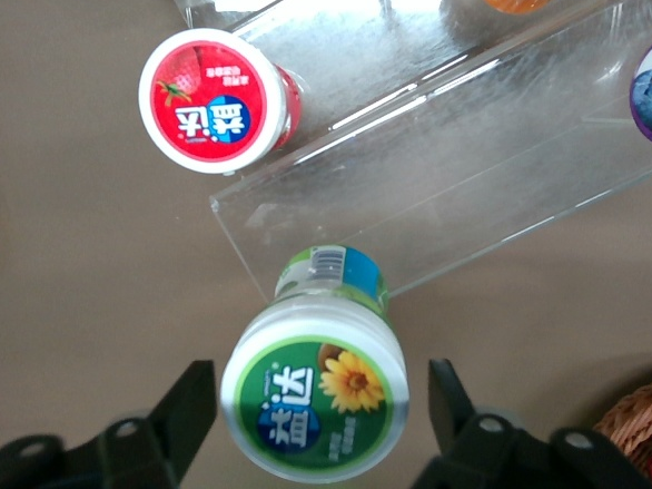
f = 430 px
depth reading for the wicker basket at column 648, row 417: 31.7 cm
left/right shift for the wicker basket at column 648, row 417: 23.0 cm to the right
